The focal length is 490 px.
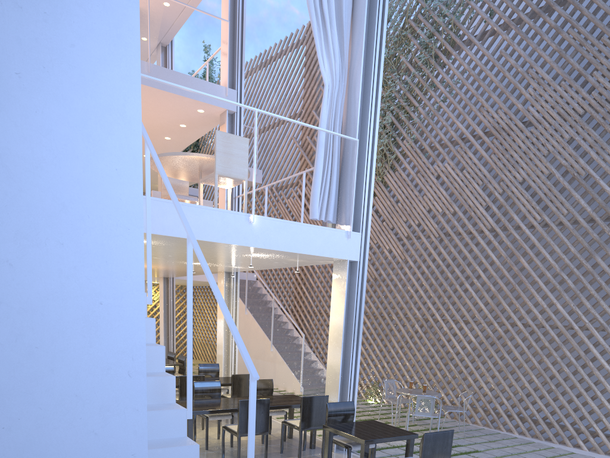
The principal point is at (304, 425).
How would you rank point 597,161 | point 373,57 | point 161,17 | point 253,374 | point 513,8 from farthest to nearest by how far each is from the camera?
1. point 161,17
2. point 513,8
3. point 597,161
4. point 373,57
5. point 253,374

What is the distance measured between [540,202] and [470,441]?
6.45 ft

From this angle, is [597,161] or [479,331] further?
[479,331]

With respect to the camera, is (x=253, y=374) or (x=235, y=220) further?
(x=235, y=220)

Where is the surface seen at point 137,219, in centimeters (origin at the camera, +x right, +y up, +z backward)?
(-20, 24, -58)

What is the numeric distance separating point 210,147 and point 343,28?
5.95 metres

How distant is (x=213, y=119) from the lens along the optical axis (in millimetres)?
4449

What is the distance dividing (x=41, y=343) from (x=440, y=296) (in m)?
4.54

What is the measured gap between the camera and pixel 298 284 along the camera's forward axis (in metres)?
6.30

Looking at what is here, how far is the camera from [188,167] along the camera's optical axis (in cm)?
298

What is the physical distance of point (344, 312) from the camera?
3.07m

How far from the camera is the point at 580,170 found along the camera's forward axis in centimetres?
356

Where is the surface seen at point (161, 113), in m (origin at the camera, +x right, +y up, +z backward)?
(-1.28, 2.79, -4.36)

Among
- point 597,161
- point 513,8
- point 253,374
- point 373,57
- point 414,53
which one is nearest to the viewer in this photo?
point 253,374

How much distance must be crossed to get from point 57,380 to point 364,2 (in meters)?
3.18

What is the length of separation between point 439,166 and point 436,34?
1.09 meters

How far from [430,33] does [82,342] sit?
5412 millimetres

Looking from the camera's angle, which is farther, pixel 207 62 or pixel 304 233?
pixel 207 62

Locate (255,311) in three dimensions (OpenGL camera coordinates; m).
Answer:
(-0.64, 1.47, -6.30)

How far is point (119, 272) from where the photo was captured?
0.58 metres

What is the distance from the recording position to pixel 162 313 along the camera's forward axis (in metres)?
6.14

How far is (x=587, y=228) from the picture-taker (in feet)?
11.7

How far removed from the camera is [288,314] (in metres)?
5.47
